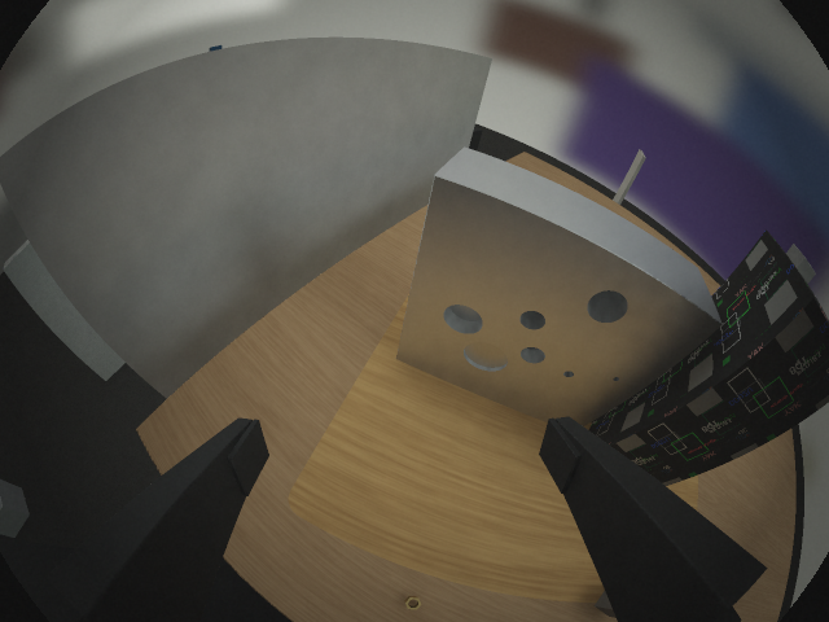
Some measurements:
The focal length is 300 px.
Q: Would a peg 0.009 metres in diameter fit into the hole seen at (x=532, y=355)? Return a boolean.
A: True
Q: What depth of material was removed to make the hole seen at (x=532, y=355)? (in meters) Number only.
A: 0.011
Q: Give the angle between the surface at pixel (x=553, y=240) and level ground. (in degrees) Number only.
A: 90
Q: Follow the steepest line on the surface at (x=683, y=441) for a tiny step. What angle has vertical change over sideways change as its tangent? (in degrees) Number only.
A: 90
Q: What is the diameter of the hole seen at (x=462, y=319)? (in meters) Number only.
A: 0.026
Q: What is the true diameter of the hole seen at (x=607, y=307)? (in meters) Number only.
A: 0.023
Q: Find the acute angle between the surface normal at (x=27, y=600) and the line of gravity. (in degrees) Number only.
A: 90
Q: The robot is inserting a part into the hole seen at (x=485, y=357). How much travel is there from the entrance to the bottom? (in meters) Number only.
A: 0.003
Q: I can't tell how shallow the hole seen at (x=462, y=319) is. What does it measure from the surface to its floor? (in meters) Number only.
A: 0.012
